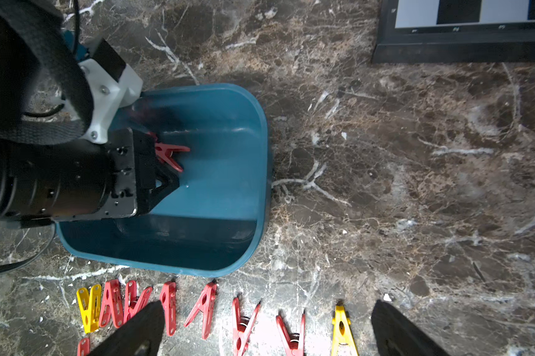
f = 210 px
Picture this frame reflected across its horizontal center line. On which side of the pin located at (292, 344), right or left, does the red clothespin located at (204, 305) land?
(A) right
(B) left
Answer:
(B) left
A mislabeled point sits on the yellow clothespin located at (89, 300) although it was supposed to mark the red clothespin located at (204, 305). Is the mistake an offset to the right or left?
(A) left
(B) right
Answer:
(A) left
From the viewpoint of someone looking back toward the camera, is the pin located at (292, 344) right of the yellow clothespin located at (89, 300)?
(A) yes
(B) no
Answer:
(B) no
